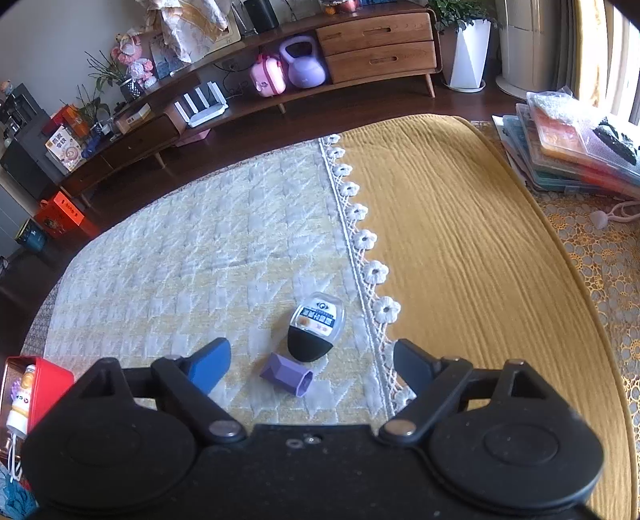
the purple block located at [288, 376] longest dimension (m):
0.035
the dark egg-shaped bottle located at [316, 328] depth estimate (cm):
20.9
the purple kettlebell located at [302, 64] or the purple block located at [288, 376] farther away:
purple kettlebell
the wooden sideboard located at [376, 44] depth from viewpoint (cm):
97.7
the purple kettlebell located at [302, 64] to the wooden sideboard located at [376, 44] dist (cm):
34.1
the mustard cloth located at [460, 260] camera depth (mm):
219
